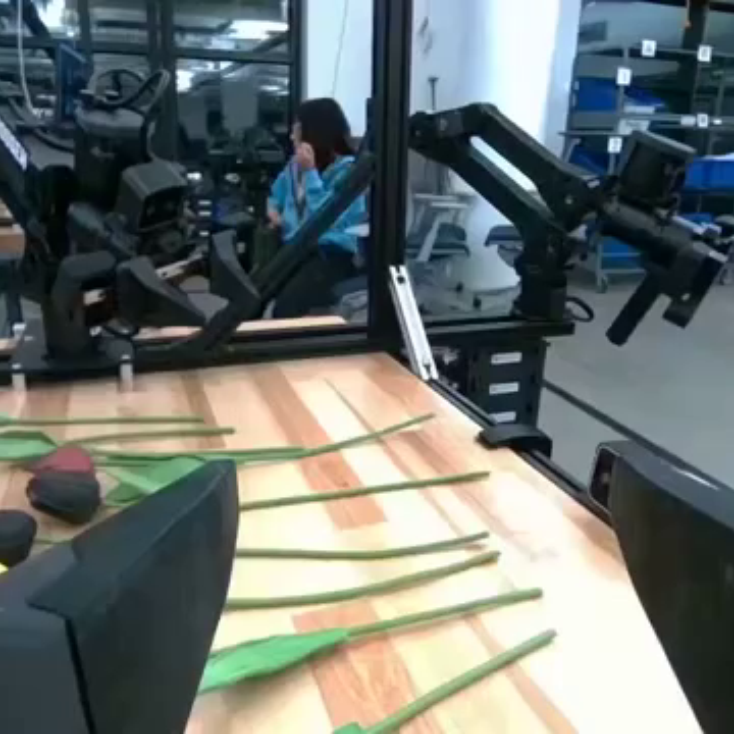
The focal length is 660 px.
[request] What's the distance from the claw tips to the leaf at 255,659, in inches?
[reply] 10.9 inches.
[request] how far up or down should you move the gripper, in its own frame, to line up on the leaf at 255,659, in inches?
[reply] Down by 7.9 inches.
